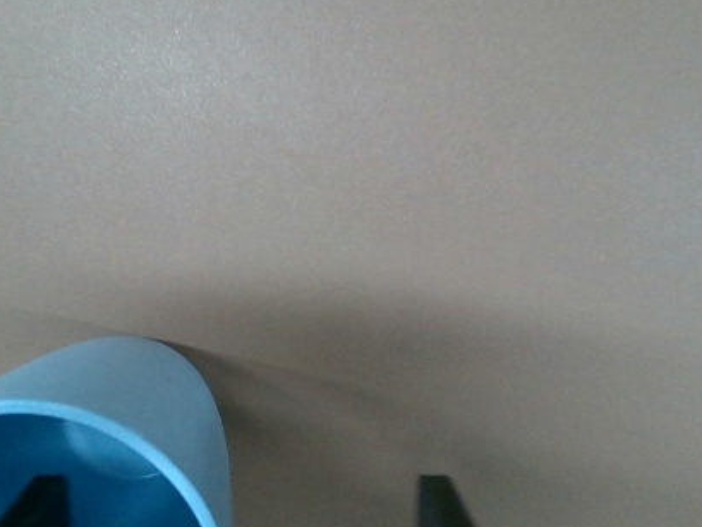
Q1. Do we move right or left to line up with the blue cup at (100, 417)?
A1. left

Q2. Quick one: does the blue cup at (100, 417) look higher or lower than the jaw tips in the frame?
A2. higher

